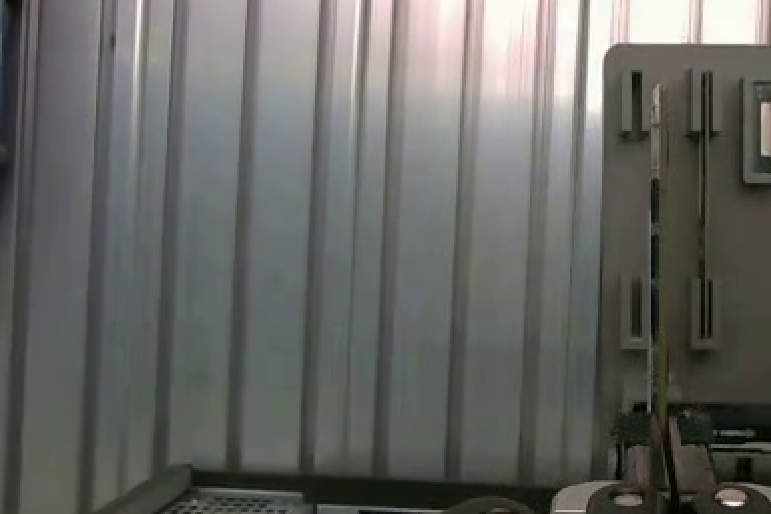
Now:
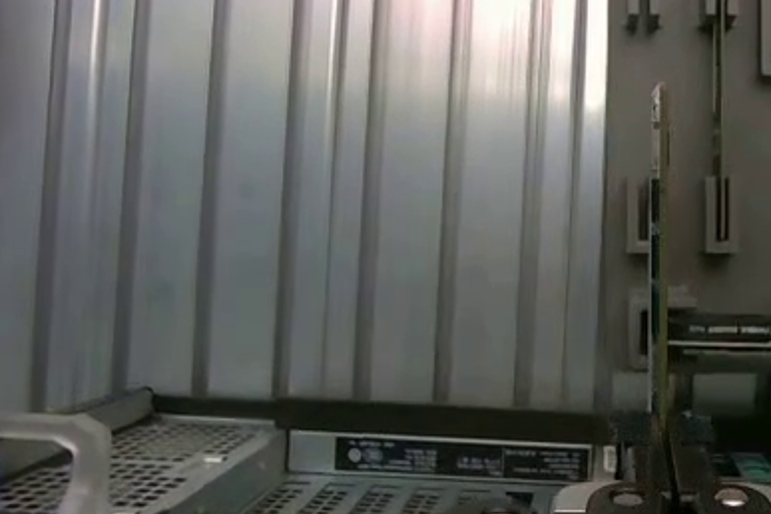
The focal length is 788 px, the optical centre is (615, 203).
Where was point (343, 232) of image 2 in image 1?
[362, 320]
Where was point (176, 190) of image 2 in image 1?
[209, 282]
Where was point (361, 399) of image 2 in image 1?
[380, 474]
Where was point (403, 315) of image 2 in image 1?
[417, 396]
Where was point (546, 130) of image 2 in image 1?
[547, 224]
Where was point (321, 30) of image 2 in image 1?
[340, 135]
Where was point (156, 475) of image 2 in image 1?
out of view
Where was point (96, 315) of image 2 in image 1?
[138, 396]
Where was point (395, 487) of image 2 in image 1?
out of view
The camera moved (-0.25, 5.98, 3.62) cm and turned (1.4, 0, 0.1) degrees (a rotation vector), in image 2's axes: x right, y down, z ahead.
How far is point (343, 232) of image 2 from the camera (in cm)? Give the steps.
Same point in image 1: (362, 320)
Lens distortion: small
Without the rotation = (362, 320) rotated by (-1.4, 0, -0.1) degrees = (361, 340)
Shift in y = 340 - 232 = 108 px
Pixels from centre = 340 - 203 = 137 px
Depth = (focal length × move down - pixels from centre × move ahead) / shift = (788 × 5.98 - 137 × 3.62) / 108 = (4712.24 - 495.94) / 108 = 4216.3 / 108 = 39.0 cm
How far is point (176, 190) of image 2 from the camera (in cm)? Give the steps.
Same point in image 1: (209, 282)
Lens distortion: small
Without the rotation = (209, 282) rotated by (-1.4, 0, -0.1) degrees = (208, 302)
Shift in y = 302 - 190 = 112 px
Pixels from centre = 302 - 203 = 99 px
Depth = (focal length × move down - pixels from centre × move ahead) / shift = (788 × 5.98 - 99 × 3.62) / 112 = (4712.24 - 358.38) / 112 = 4353.86 / 112 = 38.9 cm
